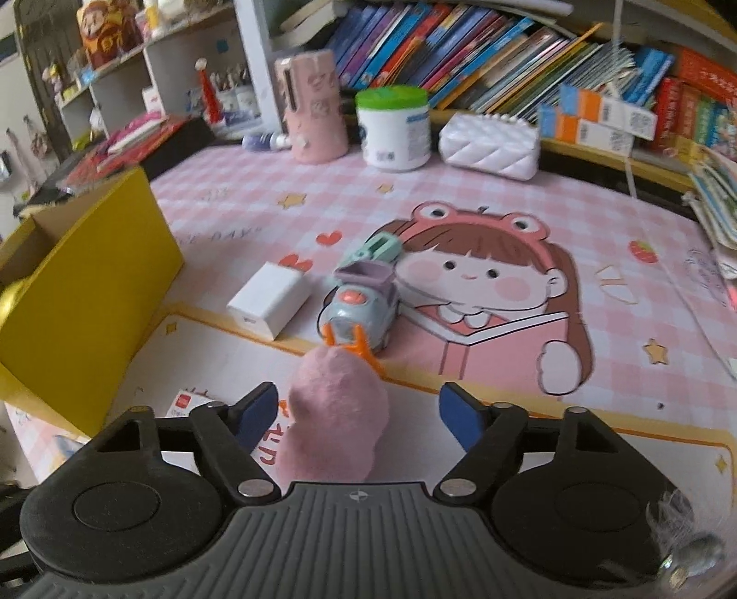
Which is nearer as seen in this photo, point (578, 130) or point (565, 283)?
point (565, 283)

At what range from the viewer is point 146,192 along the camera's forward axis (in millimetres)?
269

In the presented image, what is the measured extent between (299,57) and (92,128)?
1.231 m

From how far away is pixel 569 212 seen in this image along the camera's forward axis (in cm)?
32.6

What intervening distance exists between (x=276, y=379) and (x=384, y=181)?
0.928 ft

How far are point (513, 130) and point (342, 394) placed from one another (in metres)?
0.384

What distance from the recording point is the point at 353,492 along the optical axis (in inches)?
2.19

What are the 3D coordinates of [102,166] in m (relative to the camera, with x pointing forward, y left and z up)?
(0.555, 0.556, 0.306)

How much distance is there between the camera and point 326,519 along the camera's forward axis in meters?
0.048

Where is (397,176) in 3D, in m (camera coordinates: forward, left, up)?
(0.408, -0.052, 0.161)

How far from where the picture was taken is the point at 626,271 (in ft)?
0.834

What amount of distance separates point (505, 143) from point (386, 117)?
5.68 inches

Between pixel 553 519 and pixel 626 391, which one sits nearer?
pixel 553 519

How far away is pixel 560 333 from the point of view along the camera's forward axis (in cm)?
22.1

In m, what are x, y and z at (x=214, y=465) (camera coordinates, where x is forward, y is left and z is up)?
(0.062, 0.029, -0.033)

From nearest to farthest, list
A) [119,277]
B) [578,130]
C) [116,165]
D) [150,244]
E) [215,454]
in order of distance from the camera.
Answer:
[215,454] → [119,277] → [150,244] → [578,130] → [116,165]

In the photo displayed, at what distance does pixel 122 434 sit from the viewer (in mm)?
71

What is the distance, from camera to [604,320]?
0.222 metres

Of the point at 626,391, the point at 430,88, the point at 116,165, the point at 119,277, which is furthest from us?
the point at 116,165

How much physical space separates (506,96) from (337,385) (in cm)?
50.2

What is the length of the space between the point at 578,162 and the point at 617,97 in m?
0.138

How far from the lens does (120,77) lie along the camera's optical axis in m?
0.782

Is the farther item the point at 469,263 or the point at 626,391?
the point at 469,263
